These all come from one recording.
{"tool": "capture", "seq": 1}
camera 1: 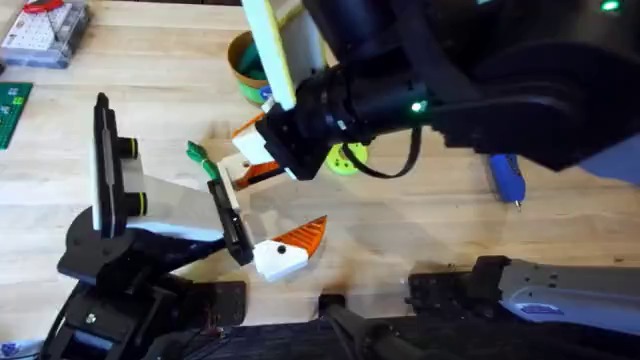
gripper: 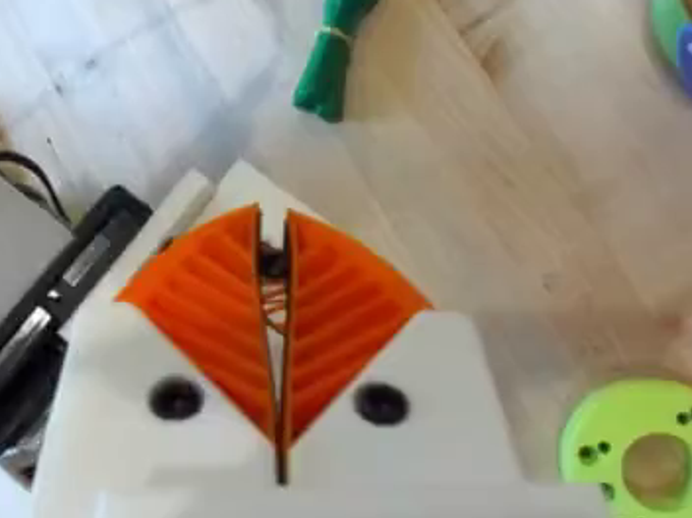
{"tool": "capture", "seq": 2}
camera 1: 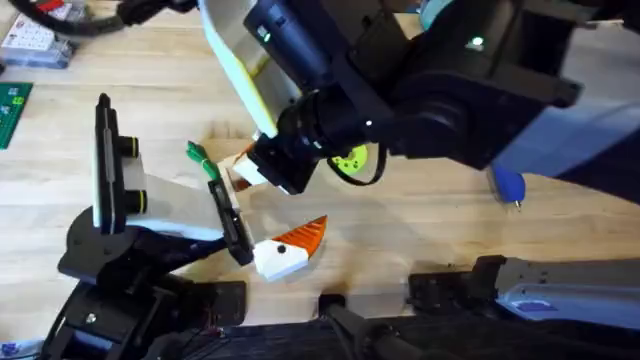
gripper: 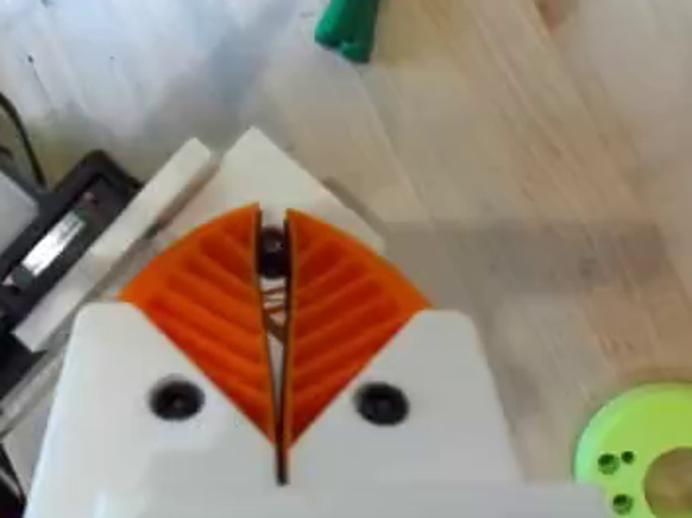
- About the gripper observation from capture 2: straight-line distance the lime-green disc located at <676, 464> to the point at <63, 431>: 0.331 metres
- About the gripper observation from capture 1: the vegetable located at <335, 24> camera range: 0.411 metres
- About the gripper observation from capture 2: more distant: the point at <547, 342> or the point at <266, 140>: The point at <547, 342>
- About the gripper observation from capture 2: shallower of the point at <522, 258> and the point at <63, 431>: The point at <63, 431>
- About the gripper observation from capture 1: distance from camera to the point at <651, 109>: 0.413 metres
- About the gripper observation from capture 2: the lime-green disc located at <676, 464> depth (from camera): 0.365 metres
